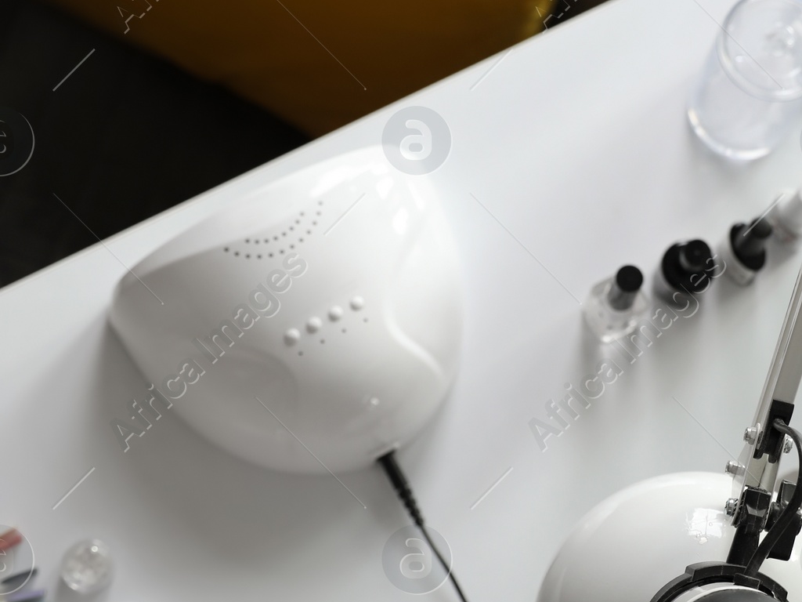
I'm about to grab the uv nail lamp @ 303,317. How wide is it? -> 0.166 meters
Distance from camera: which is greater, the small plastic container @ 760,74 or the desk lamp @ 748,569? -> The small plastic container
